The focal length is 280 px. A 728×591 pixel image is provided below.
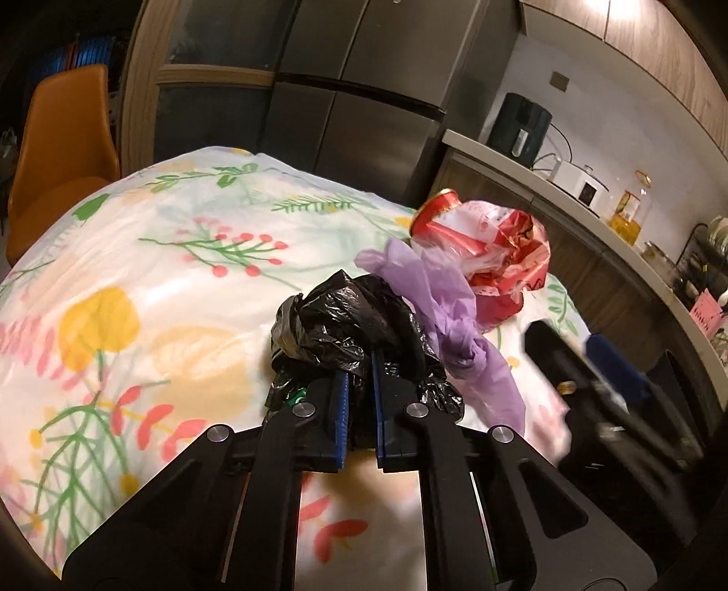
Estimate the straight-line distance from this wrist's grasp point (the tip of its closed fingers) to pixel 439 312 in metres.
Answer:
0.052

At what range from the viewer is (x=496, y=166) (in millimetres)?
716

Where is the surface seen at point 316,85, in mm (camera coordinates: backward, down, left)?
(-782, -729, 158)

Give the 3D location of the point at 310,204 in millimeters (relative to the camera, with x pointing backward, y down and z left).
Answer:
(-313, -101, 59)

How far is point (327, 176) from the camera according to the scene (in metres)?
0.917

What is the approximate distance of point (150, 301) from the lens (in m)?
0.135

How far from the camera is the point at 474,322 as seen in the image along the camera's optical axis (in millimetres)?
152

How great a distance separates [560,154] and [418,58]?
857mm

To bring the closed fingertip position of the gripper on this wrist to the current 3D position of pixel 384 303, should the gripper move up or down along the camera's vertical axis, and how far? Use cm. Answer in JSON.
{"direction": "up", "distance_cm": 2.9}

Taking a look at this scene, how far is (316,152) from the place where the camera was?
899mm

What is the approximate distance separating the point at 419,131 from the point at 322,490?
2.717ft

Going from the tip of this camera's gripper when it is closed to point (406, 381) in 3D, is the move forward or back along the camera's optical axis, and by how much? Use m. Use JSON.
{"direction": "back", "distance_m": 0.038}

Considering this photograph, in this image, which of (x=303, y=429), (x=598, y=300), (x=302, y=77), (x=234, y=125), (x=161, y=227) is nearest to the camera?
(x=303, y=429)

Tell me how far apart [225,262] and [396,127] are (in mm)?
734

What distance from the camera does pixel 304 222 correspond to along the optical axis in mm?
274

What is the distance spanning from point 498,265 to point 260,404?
8.06 inches

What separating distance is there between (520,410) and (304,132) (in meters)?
1.039

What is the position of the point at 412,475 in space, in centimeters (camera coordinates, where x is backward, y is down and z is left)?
(-11.6, 9.5, -2.6)

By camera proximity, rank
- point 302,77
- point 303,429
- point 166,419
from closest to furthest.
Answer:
point 303,429
point 166,419
point 302,77

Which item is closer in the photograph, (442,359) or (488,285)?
(442,359)

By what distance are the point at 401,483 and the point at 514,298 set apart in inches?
7.20

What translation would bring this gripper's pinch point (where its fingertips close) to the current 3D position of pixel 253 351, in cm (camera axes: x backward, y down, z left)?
(-1.2, -0.1, 5.9)

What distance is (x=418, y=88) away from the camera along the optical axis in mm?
627

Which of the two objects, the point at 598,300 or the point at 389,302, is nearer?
the point at 389,302

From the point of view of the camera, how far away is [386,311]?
4.70 inches

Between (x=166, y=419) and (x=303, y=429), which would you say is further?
(x=166, y=419)

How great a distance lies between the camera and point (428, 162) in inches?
31.16
